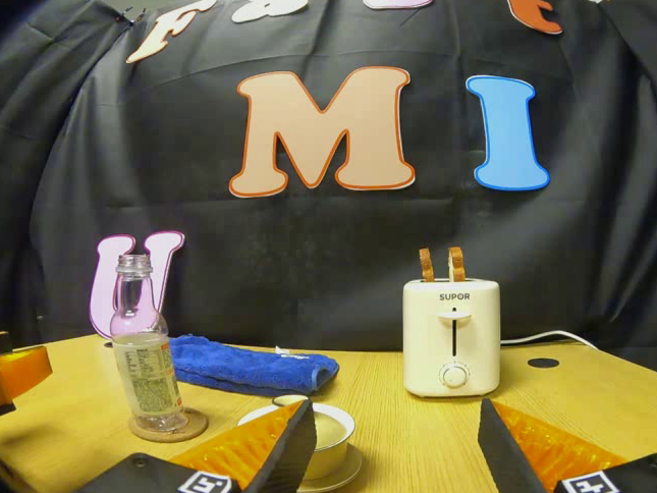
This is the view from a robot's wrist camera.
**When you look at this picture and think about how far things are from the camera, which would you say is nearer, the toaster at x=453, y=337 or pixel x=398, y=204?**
The toaster at x=453, y=337

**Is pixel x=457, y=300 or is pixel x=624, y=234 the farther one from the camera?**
Pixel x=624, y=234

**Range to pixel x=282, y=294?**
~693 mm

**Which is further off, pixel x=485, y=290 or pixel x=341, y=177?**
Pixel x=341, y=177

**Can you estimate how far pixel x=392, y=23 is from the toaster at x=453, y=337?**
~848 mm

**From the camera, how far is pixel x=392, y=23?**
~668 mm

